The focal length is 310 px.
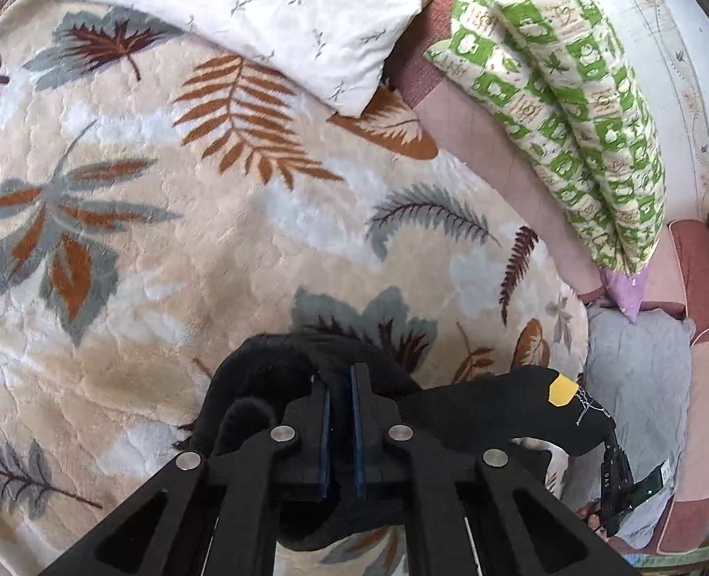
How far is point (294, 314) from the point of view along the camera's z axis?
0.216 m

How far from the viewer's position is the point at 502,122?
306mm

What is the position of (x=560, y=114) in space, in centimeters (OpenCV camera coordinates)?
(24.5, -20.4, 25.9)

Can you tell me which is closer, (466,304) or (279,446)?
(279,446)

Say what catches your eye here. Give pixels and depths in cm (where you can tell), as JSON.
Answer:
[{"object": "beige leaf-print blanket", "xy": [155, 265], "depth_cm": 16.0}, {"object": "black pants", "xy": [480, 410]}]

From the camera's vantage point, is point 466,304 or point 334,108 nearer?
point 334,108

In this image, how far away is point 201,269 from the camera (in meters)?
0.178

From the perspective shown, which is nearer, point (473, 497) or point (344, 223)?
point (473, 497)

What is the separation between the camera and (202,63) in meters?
0.194

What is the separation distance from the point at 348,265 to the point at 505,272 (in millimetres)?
274

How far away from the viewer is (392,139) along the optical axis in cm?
32.7

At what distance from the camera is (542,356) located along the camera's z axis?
445 mm

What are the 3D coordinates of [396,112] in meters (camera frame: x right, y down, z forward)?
(0.053, -0.213, 0.327)

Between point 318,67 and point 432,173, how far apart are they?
19.3 centimetres

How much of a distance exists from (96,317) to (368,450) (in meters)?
0.164

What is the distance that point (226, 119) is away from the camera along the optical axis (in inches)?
8.17

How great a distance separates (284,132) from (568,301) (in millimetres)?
671

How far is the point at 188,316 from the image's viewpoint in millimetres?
166
